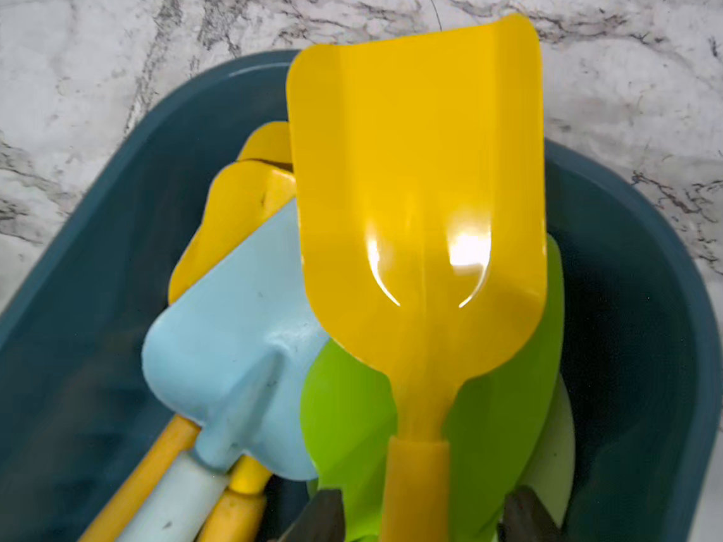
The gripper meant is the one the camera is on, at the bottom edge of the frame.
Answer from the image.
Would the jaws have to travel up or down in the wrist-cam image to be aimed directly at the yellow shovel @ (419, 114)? Up
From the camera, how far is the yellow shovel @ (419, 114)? 11.0 centimetres
